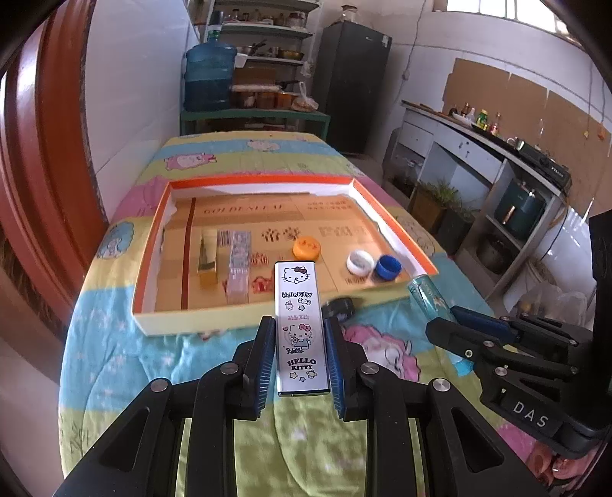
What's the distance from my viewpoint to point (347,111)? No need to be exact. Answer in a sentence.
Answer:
The z-distance from the camera to point (347,111) is 1.97 m.
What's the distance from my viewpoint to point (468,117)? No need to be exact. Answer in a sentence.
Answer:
The z-distance from the camera to point (468,117) is 1.17 m.
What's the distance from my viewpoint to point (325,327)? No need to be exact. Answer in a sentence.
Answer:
The z-distance from the camera to point (325,327) is 0.12 m.
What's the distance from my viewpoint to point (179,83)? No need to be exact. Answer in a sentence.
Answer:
The z-distance from the camera to point (179,83) is 0.73 m.
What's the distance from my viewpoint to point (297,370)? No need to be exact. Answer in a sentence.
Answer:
The z-distance from the camera to point (297,370) is 0.10 m.
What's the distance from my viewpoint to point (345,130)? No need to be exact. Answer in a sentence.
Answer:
The z-distance from the camera to point (345,130) is 2.12 m.
